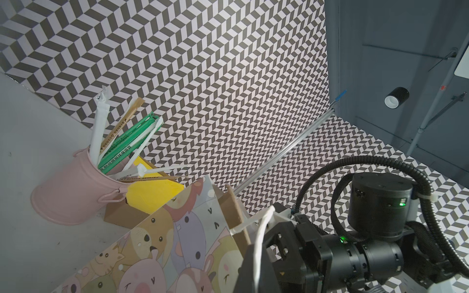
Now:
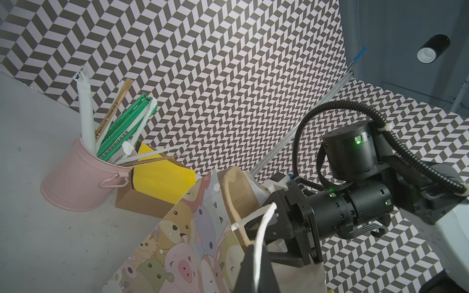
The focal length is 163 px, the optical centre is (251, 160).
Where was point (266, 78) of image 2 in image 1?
[260, 105]
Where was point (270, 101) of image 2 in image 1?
[261, 125]
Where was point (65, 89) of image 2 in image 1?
[59, 91]
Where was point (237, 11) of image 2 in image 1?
[242, 46]
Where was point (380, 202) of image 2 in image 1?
moved
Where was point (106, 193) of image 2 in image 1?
[99, 207]
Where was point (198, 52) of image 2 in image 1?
[202, 75]
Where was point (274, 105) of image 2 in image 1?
[265, 129]
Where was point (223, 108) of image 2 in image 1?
[217, 126]
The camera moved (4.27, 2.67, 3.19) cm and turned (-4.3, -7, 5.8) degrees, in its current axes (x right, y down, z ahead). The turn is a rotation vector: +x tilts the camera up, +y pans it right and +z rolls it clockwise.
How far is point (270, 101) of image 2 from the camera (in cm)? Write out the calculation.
In image 1: (261, 125)
Lens distortion: small
With the camera's turn undone = (261, 125) rotated by (4.3, 7, -5.8) degrees = (277, 109)
Shift in y = 109 − 101 = 8 px, too small to triangulate
Depth ≈ 80.1 cm
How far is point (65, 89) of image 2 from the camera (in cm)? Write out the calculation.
In image 1: (59, 91)
Lens distortion: small, but non-square pixels can throw off triangulation
Depth ≈ 44.7 cm
